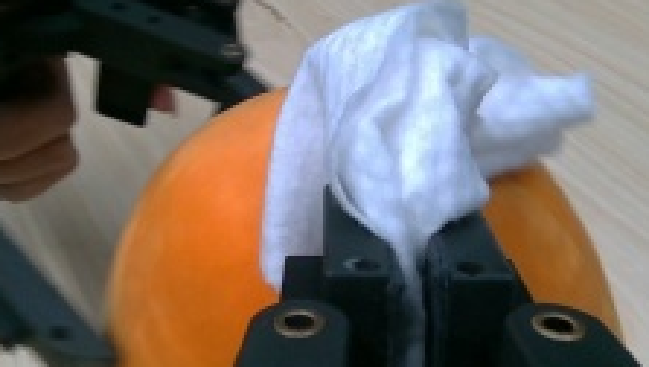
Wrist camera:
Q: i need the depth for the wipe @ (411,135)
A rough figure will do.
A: 9cm from the camera.
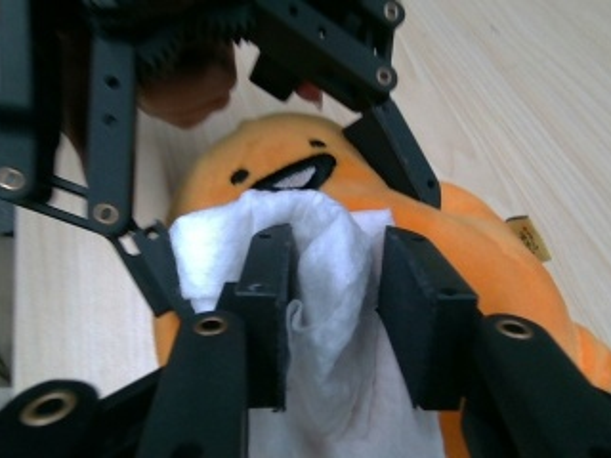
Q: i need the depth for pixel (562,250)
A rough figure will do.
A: 22cm from the camera.
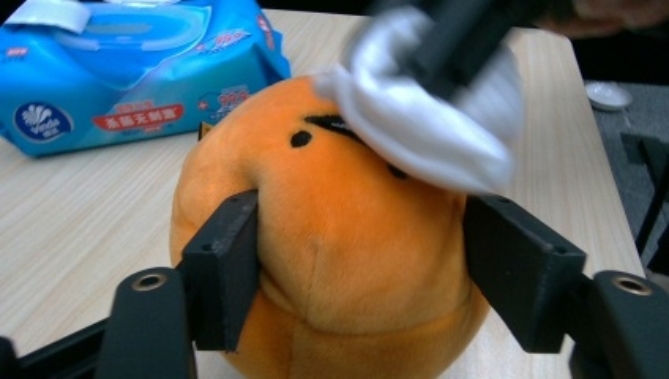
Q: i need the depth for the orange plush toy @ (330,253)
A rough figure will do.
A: 8cm from the camera.
